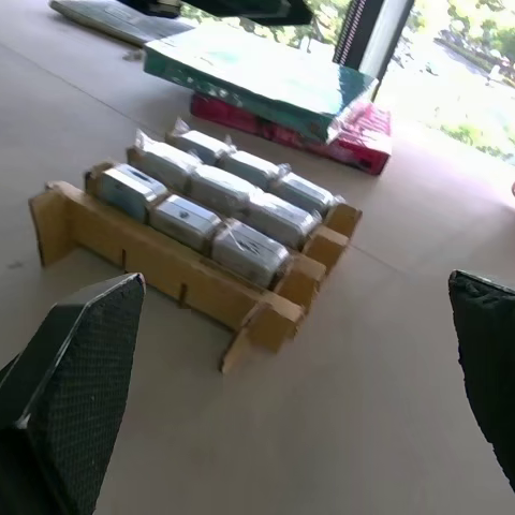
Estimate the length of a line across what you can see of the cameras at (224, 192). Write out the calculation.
Physical span ≈ 4.8 cm
Endpoints: (190, 174), (248, 205)
Span in the image = √((248 - 190)² + (205 - 174)²) = 66 px
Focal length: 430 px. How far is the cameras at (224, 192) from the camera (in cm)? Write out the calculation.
Depth = focal length · physical span / span in the image = 430 · 4.8 / 66 = 31.3 cm
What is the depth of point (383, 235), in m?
0.400
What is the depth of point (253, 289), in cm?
25.6
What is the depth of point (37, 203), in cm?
25.8
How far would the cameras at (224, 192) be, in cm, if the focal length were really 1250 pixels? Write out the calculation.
Depth = focal length · physical span / span in the image = 1250 · 4.8 / 66 = 90.9 cm
